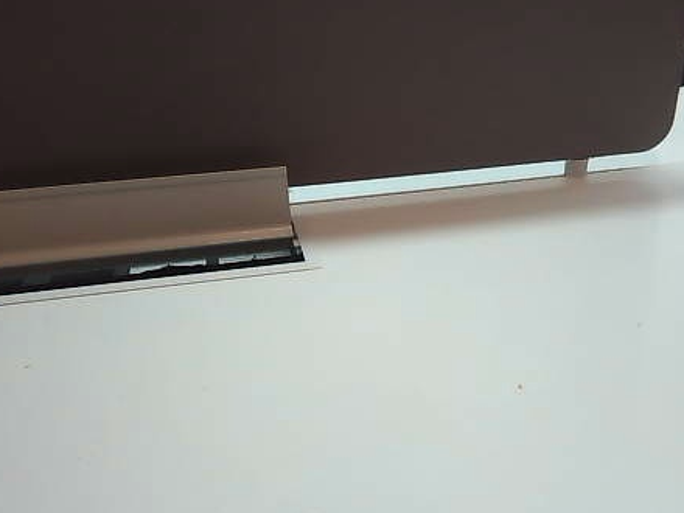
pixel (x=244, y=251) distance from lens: 62.4 centimeters.
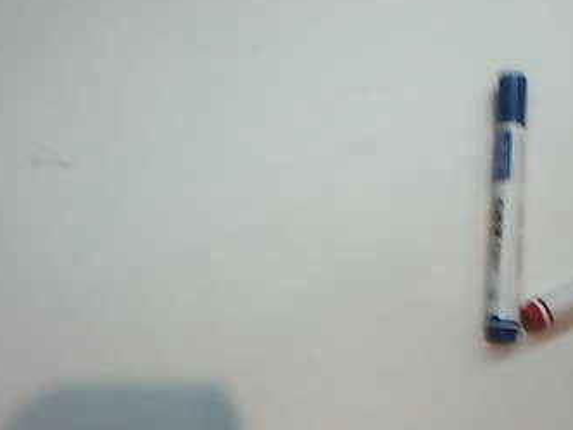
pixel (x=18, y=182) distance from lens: 39.7 centimeters.
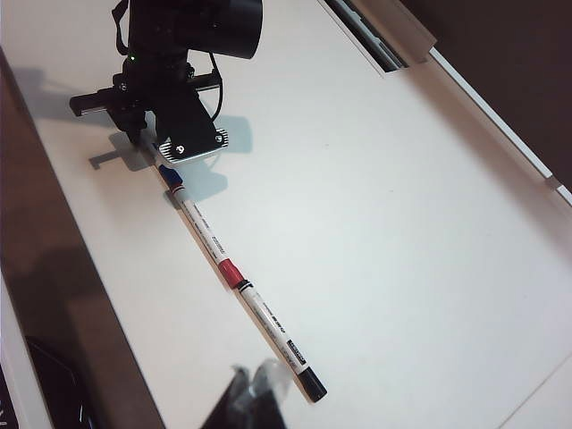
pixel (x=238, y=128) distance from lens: 58.0 centimeters.
